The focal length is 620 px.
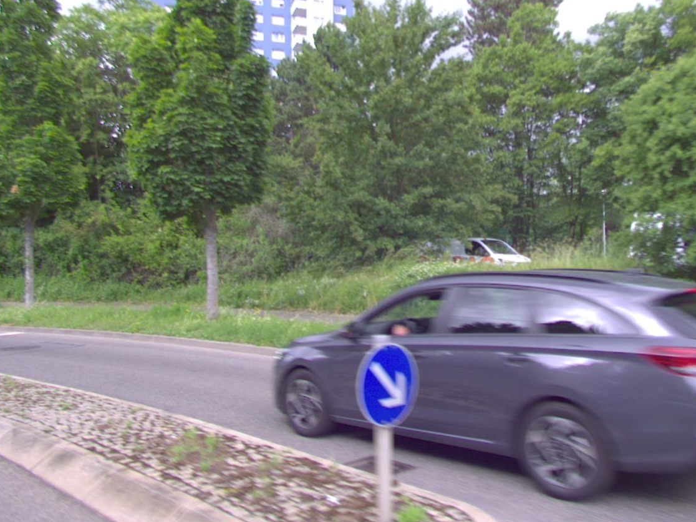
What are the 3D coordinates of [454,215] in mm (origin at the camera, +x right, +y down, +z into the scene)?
(4095, -1685, 23438)

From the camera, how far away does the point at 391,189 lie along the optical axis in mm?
21578

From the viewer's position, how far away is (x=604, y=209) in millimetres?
29309

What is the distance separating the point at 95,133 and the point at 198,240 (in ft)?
28.7

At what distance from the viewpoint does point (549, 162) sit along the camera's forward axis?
29.5 meters

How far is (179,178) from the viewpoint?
558 inches

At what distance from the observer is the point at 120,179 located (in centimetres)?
3189

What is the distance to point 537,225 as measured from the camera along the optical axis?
1259 inches

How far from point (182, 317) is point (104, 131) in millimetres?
17560

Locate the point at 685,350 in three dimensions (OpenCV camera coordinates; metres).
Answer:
(1.90, 0.49, 3.33)

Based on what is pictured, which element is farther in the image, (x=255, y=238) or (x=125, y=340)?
(x=255, y=238)

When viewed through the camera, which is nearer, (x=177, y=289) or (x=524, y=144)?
(x=177, y=289)

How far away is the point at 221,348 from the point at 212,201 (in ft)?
12.2

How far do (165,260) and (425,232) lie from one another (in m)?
10.5

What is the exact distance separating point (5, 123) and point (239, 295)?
9.45 m

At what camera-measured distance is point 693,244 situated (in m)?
11.2

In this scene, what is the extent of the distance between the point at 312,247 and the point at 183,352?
10.7m

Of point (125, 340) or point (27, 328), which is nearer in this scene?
point (125, 340)

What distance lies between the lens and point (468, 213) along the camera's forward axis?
22.4 meters

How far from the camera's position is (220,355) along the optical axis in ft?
38.7

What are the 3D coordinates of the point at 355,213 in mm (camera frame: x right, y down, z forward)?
(266, -1473, 19983)

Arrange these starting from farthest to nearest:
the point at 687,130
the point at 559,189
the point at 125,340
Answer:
the point at 559,189
the point at 125,340
the point at 687,130

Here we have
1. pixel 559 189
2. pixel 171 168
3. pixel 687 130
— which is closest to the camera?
pixel 687 130
